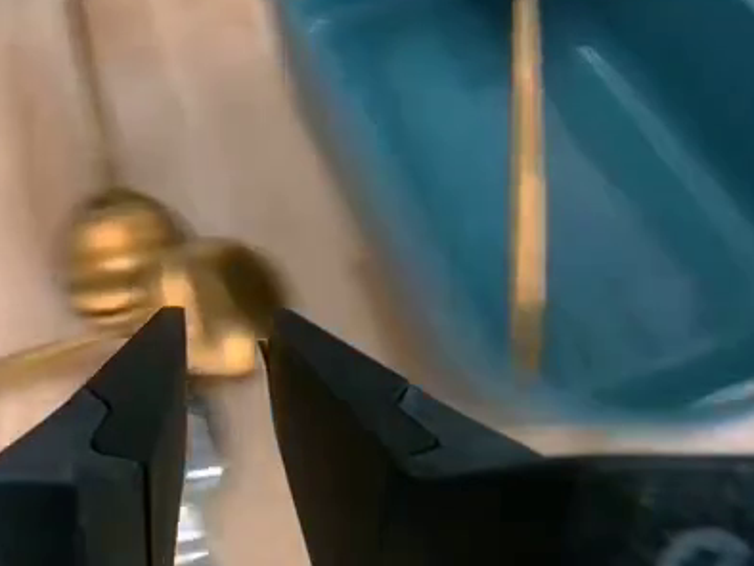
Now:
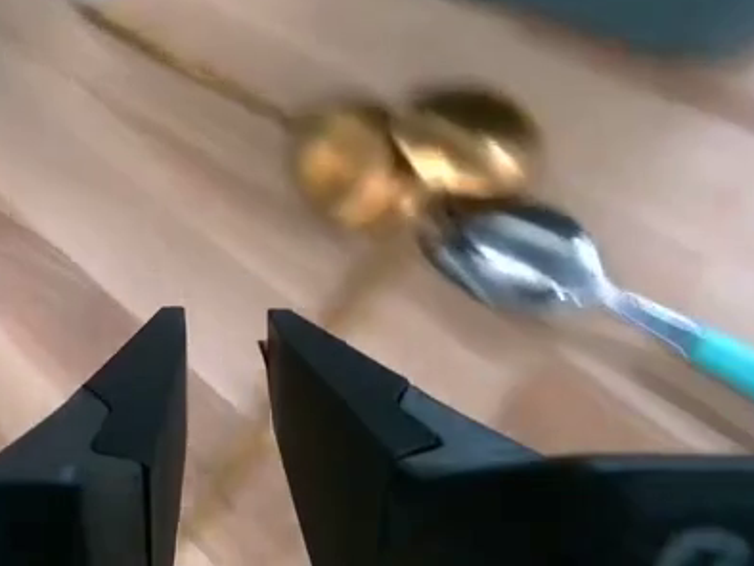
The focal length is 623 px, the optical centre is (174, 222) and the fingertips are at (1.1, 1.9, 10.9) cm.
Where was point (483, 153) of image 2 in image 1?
[222, 331]
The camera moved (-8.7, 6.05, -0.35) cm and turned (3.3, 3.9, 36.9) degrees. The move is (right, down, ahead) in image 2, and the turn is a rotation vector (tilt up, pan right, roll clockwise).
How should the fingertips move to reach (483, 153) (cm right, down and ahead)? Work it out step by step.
Match in image 1: (222, 331)
Lens distortion: small
Corrected for the turn = (222, 331) rotated by (-3.3, -3.9, -36.9) degrees = (250, 327)
Shift in x = 250 − 483 = -233 px
Pixels from centre = 250 − 174 = 76 px
Depth = (focal length × move right − pixels from centre × move ahead) ÷ shift = (623 × (-8.7) − 76 × (-0.35)) ÷ (-233) = (-5420.1 − (-26.6)) ÷ (-233) = -5393.5 ÷ (-233) = 23.1 cm
Right of the camera = (x − centre x) × depth ÷ focal length = (483 − 174) × 23.1 ÷ 623 = 11.5 cm
Down from the camera = (y − centre y) × depth ÷ focal length = (153 − 222) × 23.1 ÷ 623 = -2.6 cm
Offset = (right, down, depth) − fingertips = (11.5, -2.6, 23.1) − (1.1, 1.9, 10.9) = (10.4, -4.5, 12.2) cm
Between the fingers? no
